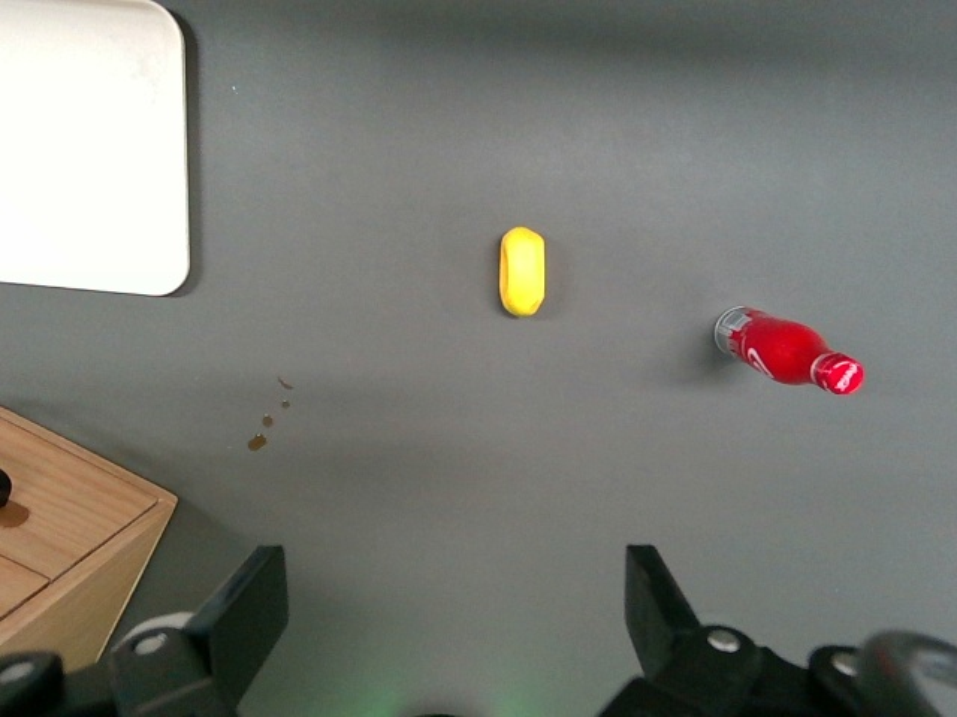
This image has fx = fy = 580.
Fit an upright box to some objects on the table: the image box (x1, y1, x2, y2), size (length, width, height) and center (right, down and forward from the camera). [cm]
1. red soda bottle: [715, 306, 864, 394], [4.3, 4.2, 18.0], [24.9, -1.1, 48.7] cm

